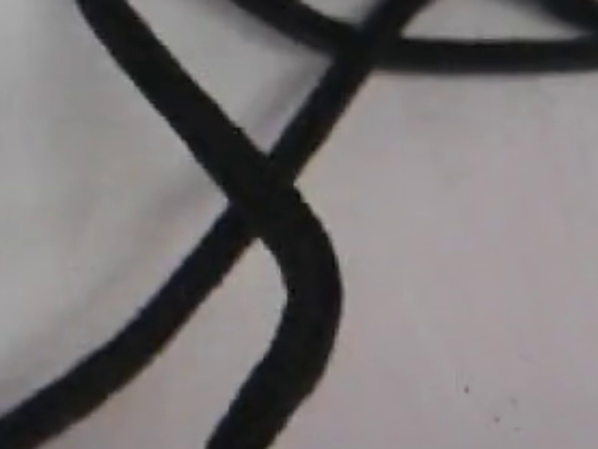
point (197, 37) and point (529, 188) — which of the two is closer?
point (197, 37)

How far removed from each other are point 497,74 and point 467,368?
0.061 metres

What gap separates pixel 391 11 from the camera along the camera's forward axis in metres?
0.206

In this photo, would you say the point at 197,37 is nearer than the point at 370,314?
Yes

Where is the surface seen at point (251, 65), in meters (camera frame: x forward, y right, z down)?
(0.197, -0.009, -0.029)

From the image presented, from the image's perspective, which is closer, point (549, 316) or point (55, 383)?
point (55, 383)

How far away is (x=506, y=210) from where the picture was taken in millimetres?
229

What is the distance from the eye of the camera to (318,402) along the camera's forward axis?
213mm

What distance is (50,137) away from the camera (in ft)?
0.593

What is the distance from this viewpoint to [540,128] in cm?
23.0

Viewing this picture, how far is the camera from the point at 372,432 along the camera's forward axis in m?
0.221

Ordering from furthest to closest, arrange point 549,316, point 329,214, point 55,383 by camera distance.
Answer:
point 549,316 > point 329,214 > point 55,383

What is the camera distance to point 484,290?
229 millimetres

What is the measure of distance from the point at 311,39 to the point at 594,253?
0.280 feet

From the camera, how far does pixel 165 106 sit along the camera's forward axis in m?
0.185

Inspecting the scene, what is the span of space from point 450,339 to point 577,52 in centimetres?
6.3

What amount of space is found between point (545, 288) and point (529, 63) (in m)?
0.049

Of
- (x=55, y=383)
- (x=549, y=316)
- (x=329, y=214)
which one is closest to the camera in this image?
(x=55, y=383)

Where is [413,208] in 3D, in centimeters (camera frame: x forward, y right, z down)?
(21.8, 2.3, -0.3)

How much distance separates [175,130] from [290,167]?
23 millimetres

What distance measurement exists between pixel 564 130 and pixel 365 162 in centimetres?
4.8

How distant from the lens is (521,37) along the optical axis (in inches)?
8.81

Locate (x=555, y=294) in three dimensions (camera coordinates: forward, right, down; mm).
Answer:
(238, 55, 15)
